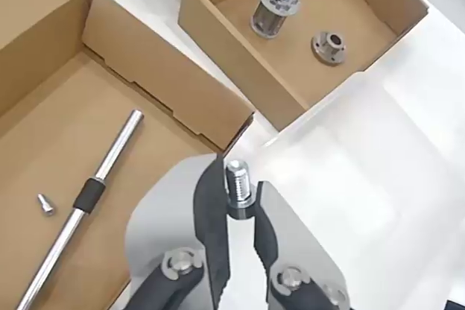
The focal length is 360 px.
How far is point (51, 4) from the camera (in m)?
0.360
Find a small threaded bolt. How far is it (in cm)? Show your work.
Pixel: (238, 189)
Edge pixels: (238, 160), (243, 220)
Size in the image = √((243 - 238)² + (220 - 160)²) = 60 px
True size ≈ 2.2 cm
Distance = focal length × true size / size in the image = 360 × 2.2 / 60 = 13.2 cm
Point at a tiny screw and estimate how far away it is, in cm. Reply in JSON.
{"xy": [46, 204], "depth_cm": 34.1}
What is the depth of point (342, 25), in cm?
56.3
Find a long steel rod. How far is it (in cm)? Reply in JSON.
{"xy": [75, 223], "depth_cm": 34.2}
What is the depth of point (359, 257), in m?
0.445
